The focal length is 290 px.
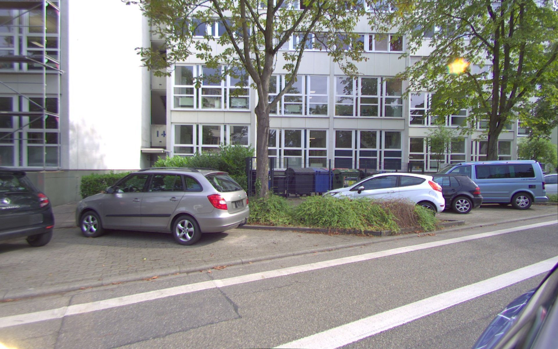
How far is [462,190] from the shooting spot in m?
10.5

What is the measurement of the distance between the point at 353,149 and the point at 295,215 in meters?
14.1

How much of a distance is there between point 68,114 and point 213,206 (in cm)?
971

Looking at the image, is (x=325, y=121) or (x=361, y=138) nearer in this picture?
(x=325, y=121)

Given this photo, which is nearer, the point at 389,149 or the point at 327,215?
the point at 327,215

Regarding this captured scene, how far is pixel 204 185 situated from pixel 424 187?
22.1 feet

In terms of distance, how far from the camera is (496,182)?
1193 cm

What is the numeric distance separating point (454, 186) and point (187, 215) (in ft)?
31.6

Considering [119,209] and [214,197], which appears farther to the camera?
[119,209]

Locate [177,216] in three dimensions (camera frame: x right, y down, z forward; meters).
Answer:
(-2.00, 0.89, 5.90)

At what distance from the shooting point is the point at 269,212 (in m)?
7.91

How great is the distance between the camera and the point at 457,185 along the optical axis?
10529mm

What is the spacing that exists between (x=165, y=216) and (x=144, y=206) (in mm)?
495

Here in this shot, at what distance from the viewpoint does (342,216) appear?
708 centimetres

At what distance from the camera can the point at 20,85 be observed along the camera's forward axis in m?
11.5

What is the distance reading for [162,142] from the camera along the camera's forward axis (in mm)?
19445

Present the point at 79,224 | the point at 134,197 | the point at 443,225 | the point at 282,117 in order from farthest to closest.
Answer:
the point at 282,117 → the point at 443,225 → the point at 79,224 → the point at 134,197

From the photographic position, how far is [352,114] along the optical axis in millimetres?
20625

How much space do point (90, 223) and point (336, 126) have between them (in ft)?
55.7

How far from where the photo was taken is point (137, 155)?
17707mm

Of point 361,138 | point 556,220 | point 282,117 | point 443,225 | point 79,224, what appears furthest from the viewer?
point 361,138

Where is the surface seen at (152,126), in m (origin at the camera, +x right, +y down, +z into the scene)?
(-8.27, -2.89, 19.36)

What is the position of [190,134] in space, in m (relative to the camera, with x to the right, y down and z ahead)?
(-6.44, -2.66, 21.87)
